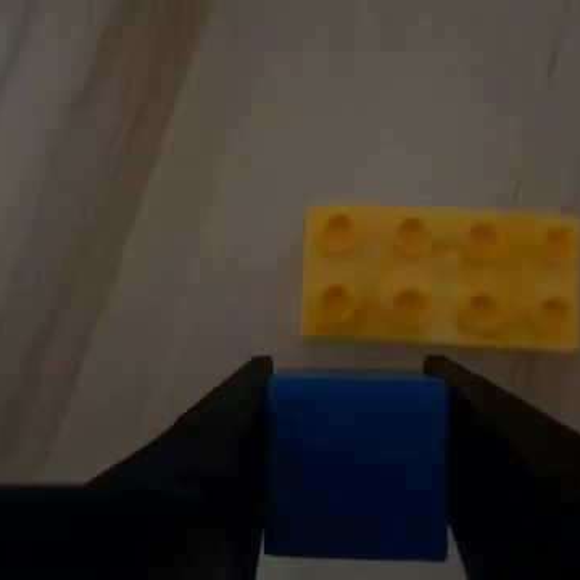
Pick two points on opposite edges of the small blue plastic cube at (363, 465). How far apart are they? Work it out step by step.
True span ≈ 2.9 cm
Endpoints: (268, 464), (447, 467)
Span in the image = √((447 − 268)² + (467 − 464)²) = 179 px
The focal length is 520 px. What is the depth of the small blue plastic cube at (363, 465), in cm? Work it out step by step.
Depth = focal length × true span / span in the image = 520 × 2.9 / 179 = 8.4 cm
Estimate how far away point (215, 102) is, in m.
0.146
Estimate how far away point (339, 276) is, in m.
0.120
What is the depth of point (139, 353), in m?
0.139
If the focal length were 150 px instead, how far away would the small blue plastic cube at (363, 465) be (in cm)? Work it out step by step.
Depth = focal length × true span / span in the image = 150 × 2.9 / 179 = 2.4 cm
